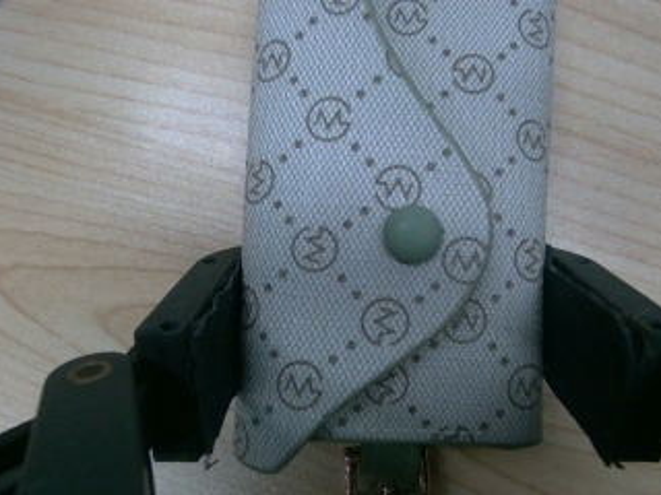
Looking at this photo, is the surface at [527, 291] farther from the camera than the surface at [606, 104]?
No.

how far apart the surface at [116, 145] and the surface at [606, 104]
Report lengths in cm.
12.1 cm.

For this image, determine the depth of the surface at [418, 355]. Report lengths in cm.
7.8 cm.

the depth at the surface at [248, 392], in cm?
8.0 cm.

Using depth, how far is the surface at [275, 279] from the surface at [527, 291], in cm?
4.5 cm.

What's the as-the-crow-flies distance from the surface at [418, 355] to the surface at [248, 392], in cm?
3.1 cm.

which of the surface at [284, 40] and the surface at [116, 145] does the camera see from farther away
The surface at [116, 145].

